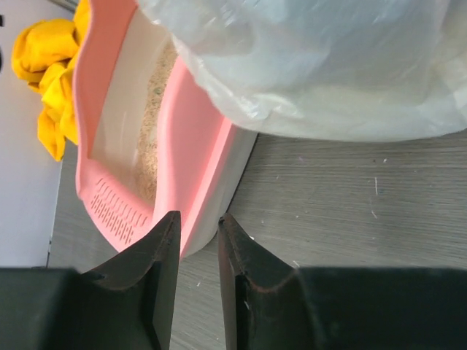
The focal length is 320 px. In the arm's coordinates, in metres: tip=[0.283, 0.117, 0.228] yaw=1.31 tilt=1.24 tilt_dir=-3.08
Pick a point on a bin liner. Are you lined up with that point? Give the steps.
Bin liner: pixel (352, 65)
Going straight down, the gripper lands at: (352, 235)
Gap right in the image ≈ 0.070 m
Gap up in the image ≈ 0.061 m
Image right, in the arm's axes = (cos(yaw), sin(yaw)) = (cos(1.31), sin(1.31)) = (0.258, 0.966)
Image up, in the arm's axes = (-sin(yaw), cos(yaw)) = (-0.966, 0.258)
Move = gap right × image right + gap up × image up = 0.070 × (0.258, 0.966) + 0.061 × (-0.966, 0.258) = (-0.041, 0.083) m
Target = tip + move = (0.283, 0.117) + (-0.041, 0.083) = (0.242, 0.200) m
Distance to move = √((-0.041)² + 0.083²) = 0.093 m
Lined up (within 0.02 m)? 0.093 ≥ 0.02, so no
